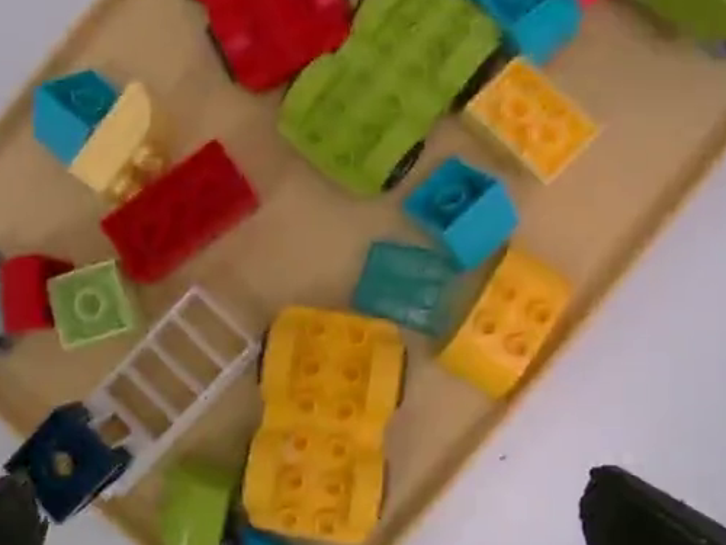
Counting pixel rows from the top of the image, which of the red brick at 177,212 or the green car at 391,79 has the lower row index?
The green car
Between the yellow brick at 510,321 and the image centre, which has the larger pixel x-coordinate, the centre or the object?
The object
With pixel columns counted from the left edge, is the red brick at 177,212's column minus the centre column negative or positive?
Negative
To separate the translucent teal block at 402,285 from the red brick at 177,212 by inserting the gripper between them, on which side of the translucent teal block at 402,285 does it enter in the image, right or left?
Left
Suppose the robot spins its wrist half a turn around the camera's viewing axis. Would the red car at 259,6 then appear left or right of the translucent teal block at 402,285?
Right
